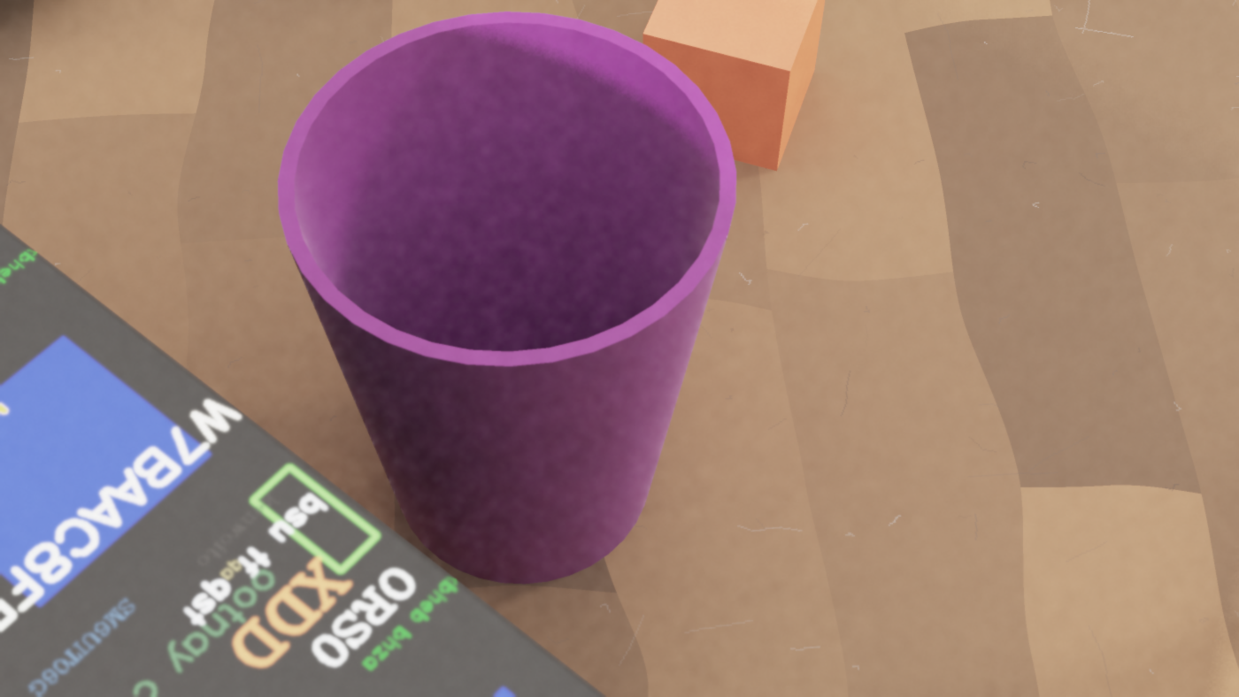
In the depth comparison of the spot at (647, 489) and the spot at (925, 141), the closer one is the spot at (647, 489).
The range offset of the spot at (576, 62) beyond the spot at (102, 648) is 0.161 m.
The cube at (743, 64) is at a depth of 0.449 m.
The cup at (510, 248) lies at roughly 0.406 m from the camera.
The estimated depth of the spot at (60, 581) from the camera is 0.208 m.
